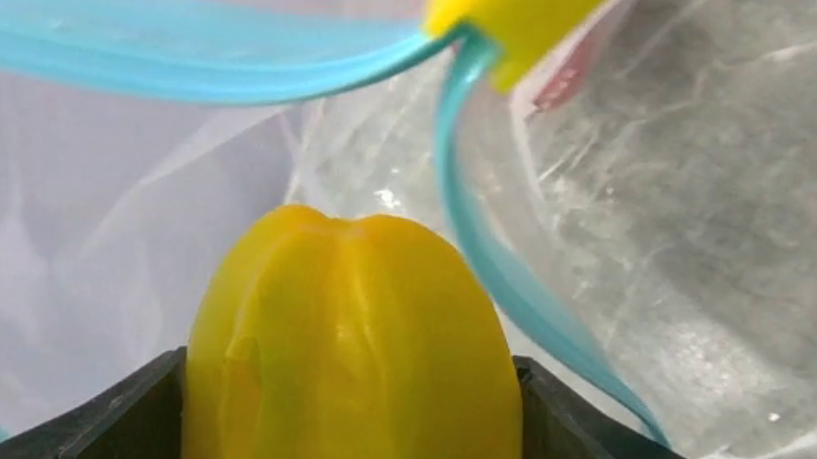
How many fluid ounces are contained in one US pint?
One US pint contains 16 US fluid ounces.

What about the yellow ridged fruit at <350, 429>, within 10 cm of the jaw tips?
Yes.

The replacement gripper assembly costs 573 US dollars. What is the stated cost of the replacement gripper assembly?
573 US dollars

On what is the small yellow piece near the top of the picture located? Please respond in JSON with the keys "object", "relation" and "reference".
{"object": "small yellow piece", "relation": "on", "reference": "blue edge strip of the clear plastic"}

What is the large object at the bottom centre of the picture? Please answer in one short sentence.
It appears to be a yellow bell pepper.

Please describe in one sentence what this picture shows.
The picture shows a shiny yellow object resembling a bell pepper between dark gripper parts, in front of clear plastic with blue edge strips and a mottled grey surface.

